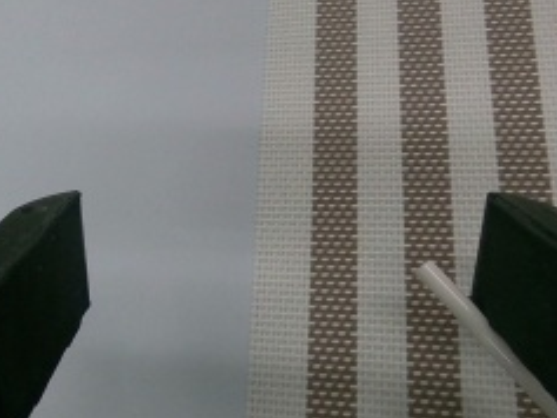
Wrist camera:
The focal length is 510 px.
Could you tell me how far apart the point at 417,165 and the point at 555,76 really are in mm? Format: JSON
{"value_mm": 42}
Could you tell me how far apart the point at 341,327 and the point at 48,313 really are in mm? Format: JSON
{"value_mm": 70}
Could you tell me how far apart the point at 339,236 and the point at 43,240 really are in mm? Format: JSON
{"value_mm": 75}
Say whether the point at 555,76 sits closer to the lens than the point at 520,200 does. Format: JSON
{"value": false}
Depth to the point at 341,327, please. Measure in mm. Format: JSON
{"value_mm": 125}
